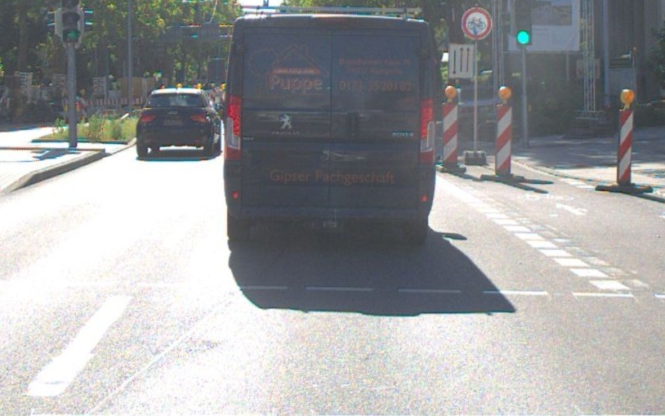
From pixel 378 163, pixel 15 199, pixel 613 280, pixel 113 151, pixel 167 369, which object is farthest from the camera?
pixel 113 151

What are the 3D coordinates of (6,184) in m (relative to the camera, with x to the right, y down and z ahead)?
(-4.96, -0.35, 20.12)

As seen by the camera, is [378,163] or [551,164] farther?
[551,164]

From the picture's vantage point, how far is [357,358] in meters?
7.94

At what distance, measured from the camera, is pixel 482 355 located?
313 inches

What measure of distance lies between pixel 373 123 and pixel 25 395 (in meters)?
5.81

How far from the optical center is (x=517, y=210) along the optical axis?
16.9m

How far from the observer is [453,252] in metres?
12.6

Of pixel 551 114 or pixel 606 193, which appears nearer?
pixel 606 193

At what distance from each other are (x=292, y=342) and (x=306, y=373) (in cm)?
72

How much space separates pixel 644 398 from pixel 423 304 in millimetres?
3097

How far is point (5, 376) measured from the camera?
7192 millimetres

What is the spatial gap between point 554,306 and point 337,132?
10.3 ft

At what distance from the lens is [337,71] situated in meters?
12.0

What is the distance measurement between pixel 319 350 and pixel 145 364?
1066 mm

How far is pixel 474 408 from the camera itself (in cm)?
664

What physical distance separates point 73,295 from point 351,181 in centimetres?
317

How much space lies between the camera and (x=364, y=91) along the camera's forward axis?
1205cm

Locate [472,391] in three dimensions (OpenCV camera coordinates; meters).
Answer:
(0.72, 0.90, 6.95)

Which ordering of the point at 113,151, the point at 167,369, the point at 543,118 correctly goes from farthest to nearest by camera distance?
the point at 543,118 > the point at 113,151 > the point at 167,369

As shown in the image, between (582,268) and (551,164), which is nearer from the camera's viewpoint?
(582,268)

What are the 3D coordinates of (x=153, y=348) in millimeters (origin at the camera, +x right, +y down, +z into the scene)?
(-1064, 792, 7923)

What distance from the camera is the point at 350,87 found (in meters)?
12.1
